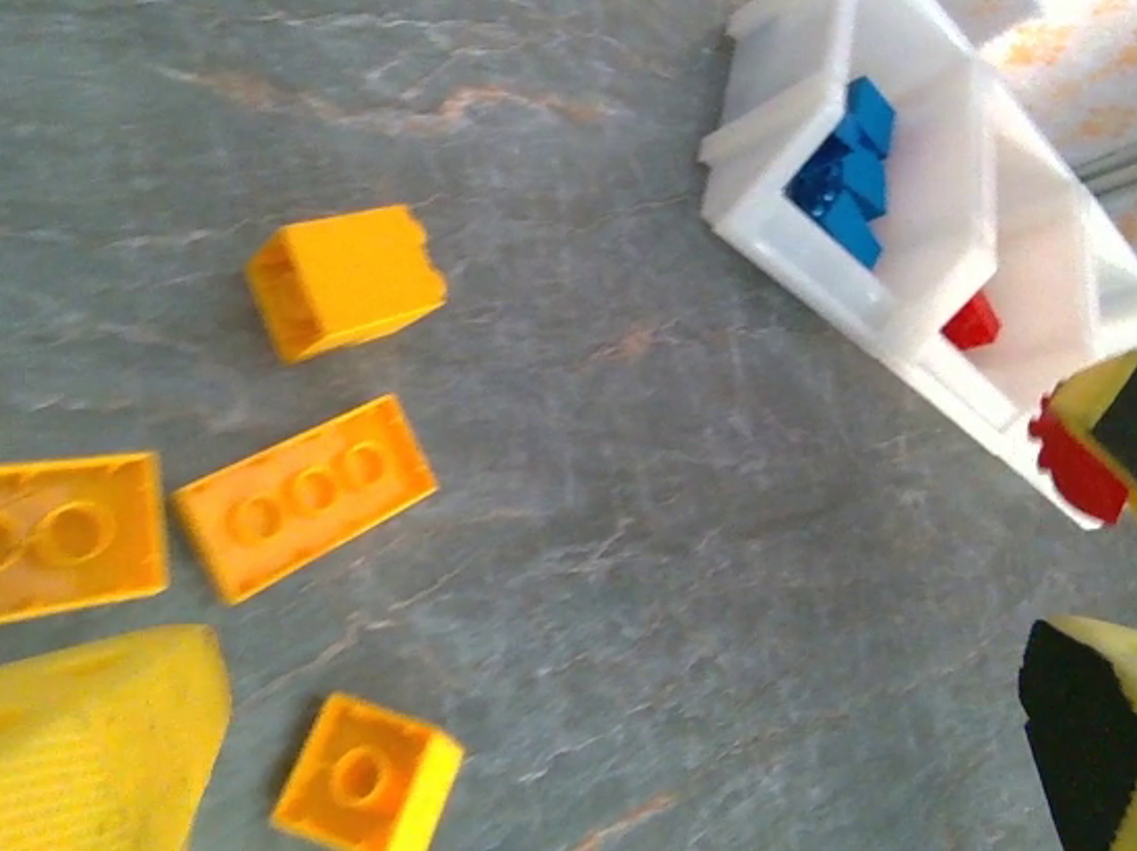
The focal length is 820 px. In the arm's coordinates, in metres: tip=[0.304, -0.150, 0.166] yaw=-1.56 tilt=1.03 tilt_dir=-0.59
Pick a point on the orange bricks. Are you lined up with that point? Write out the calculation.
Orange bricks: pixel (302, 494)
Going straight down, the gripper lands at: (202, 655)
Gap right in the picture ~ 0.016 m
Gap up in the picture ~ 0.041 m
Picture right, in the arm's axes = (cos(yaw), sin(yaw)) = (cos(-1.56), sin(-1.56)) = (0.011, -1.000)
Picture up, in the arm's axes = (-sin(yaw), cos(yaw)) = (1.000, 0.011)
Move = gap right * picture right + gap up * picture up = 0.016 * (0.011, -1.000) + 0.041 * (1.000, 0.011) = (0.041, -0.016) m
Target = tip + move = (0.304, -0.150) + (0.041, -0.016) = (0.345, -0.166) m
Distance to move = sqrt(0.041**2 + (-0.016)**2) = 0.044 m
Lined up (within 0.02 m)? 0.044 >= 0.02, so no
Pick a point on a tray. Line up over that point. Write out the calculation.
Tray: pixel (774, 228)
Going straight down, the gripper lands at: (202, 655)
Gap right in the picture ~ 0.191 m
Gap up in the picture ~ 0.169 m
Picture right, in the arm's axes = (cos(yaw), sin(yaw)) = (cos(-1.56), sin(-1.56)) = (0.011, -1.000)
Picture up, in the arm's axes = (-sin(yaw), cos(yaw)) = (1.000, 0.011)
Move = gap right * picture right + gap up * picture up = 0.191 * (0.011, -1.000) + 0.169 * (1.000, 0.011) = (0.171, -0.189) m
Target = tip + move = (0.304, -0.150) + (0.171, -0.189) = (0.475, -0.339) m
Distance to move = sqrt(0.171**2 + (-0.189)**2) = 0.255 m
Lined up to begin with (within 0.02 m)? 0.255 >= 0.02, so no
